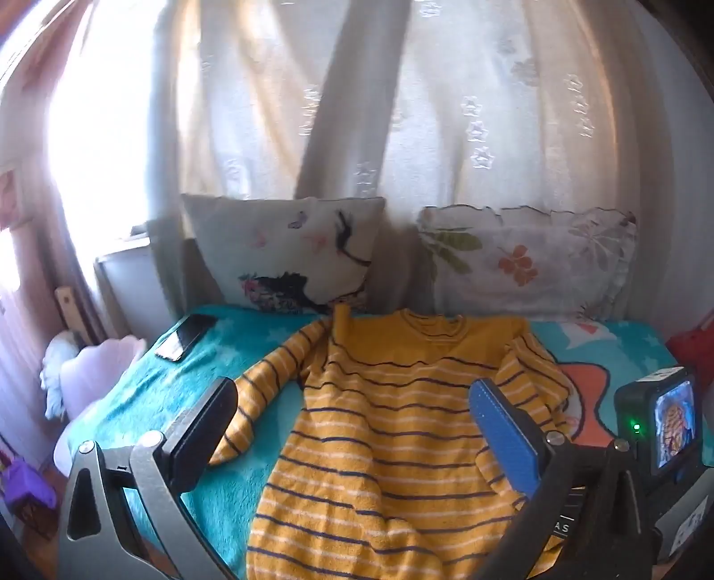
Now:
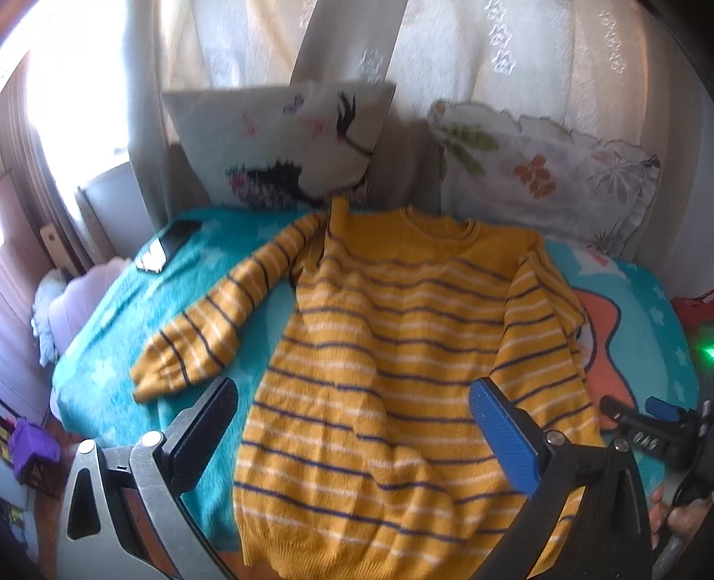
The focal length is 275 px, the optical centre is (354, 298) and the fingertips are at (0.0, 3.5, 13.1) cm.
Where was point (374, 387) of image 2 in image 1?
[371, 472]
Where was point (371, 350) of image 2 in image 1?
[368, 443]
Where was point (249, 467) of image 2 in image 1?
[262, 536]
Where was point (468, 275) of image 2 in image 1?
[457, 370]
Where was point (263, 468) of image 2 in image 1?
[274, 536]
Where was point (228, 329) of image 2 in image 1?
[244, 421]
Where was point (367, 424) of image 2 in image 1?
[364, 502]
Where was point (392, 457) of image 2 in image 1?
[386, 528]
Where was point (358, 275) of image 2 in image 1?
[358, 377]
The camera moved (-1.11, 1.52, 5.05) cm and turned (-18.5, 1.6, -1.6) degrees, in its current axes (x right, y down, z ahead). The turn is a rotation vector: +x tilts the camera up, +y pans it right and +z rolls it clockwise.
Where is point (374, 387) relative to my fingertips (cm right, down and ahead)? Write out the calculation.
In image 1: (371, 472)
Lens distortion: too large to triangulate
Depth by eye ≈ 22.3 cm
Right of the camera ≈ 1.7 cm
Down from the camera ≈ 7.5 cm
From the fingertips = (right, down, depth) - fingertips = (1.7, 7.5, 22.3) - (0.0, 3.5, 13.1) = (1.7, 4.0, 9.2) cm
Between the fingers? no
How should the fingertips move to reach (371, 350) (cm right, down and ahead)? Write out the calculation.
In image 1: (368, 443)
Lens distortion: too large to triangulate
Depth by eye ≈ 25.0 cm
Right of the camera = (x - centre x) × depth / focal length = (371 - 354) × 25.0 / 275 = 1.5 cm
Down from the camera = (y - centre y) × depth / focal length = (350 - 298) × 25.0 / 275 = 4.7 cm
From the fingertips = (right, down, depth) - fingertips = (1.5, 4.7, 25.0) - (0.0, 3.5, 13.1) = (1.5, 1.2, 11.9) cm
Between the fingers? no
